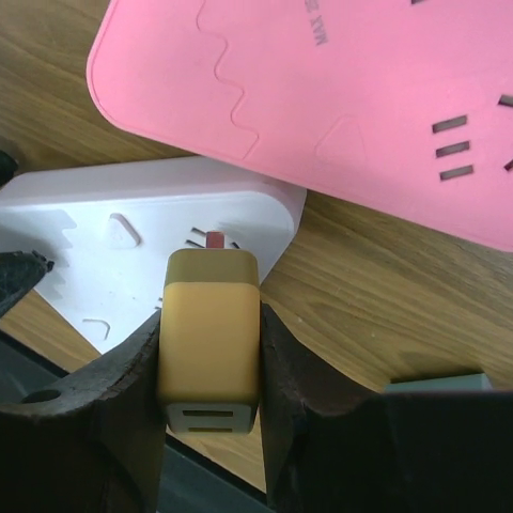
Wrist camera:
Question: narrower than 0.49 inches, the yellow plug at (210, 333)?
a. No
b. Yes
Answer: a

